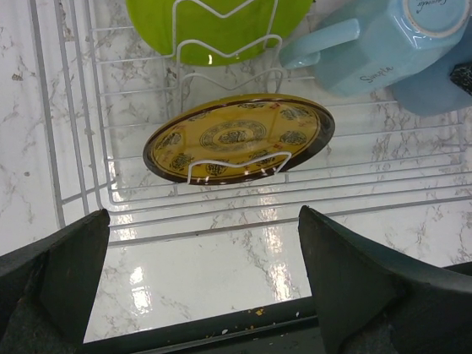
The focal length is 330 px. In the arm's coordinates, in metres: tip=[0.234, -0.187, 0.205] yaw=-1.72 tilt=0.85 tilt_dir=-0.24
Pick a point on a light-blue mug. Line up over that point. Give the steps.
Light-blue mug: pixel (407, 19)
Going straight down, the gripper lands at: (186, 187)
Error right in the picture ≈ 0.136 m
Error up in the picture ≈ 0.117 m
Picture right, in the arm's axes = (cos(yaw), sin(yaw)) = (cos(-1.72), sin(-1.72)) = (-0.149, -0.989)
Picture up, in the arm's axes = (-sin(yaw), cos(yaw)) = (0.989, -0.149)
Move = error right × picture right + error up × picture up = 0.136 × (-0.149, -0.989) + 0.117 × (0.989, -0.149) = (0.095, -0.152) m
New position = tip + move = (0.234, -0.187) + (0.095, -0.152) = (0.329, -0.339) m
Length of the move = √(0.095² + (-0.152)²) = 0.179 m
Already lined up (within 0.02 m)? 0.179 ≥ 0.02, so no
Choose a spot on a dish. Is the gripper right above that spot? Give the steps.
Dish: pixel (236, 130)
Going straight down, the gripper lands at: (186, 187)
Error right in the picture ≈ 0.037 m
Error up in the picture ≈ 0.051 m
Picture right, in the arm's axes = (cos(yaw), sin(yaw)) = (cos(-1.72), sin(-1.72)) = (-0.149, -0.989)
Picture up, in the arm's axes = (-sin(yaw), cos(yaw)) = (0.989, -0.149)
Move = error right × picture right + error up × picture up = 0.037 × (-0.149, -0.989) + 0.051 × (0.989, -0.149) = (0.045, -0.044) m
New position = tip + move = (0.234, -0.187) + (0.045, -0.044) = (0.279, -0.231) m
Length of the move = √(0.045² + (-0.044)²) = 0.063 m
Lined up (within 0.02 m)? 0.063 ≥ 0.02, so no
